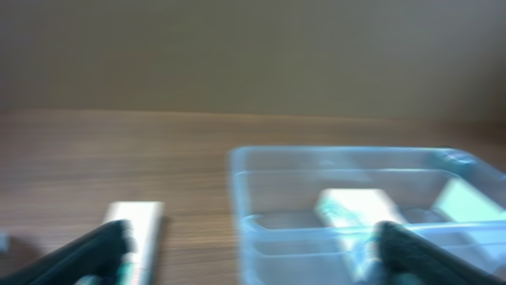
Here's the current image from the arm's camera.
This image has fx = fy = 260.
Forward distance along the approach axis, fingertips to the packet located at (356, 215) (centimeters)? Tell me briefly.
14.6 cm along the approach axis.
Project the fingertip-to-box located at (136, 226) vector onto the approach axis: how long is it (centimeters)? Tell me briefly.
Close to 13.7 cm.
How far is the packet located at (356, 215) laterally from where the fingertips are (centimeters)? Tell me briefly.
It comes to 11.2 cm right.
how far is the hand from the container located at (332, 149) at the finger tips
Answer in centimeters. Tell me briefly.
It measures 24.3 cm.
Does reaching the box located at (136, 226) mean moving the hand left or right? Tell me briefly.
The answer is left.
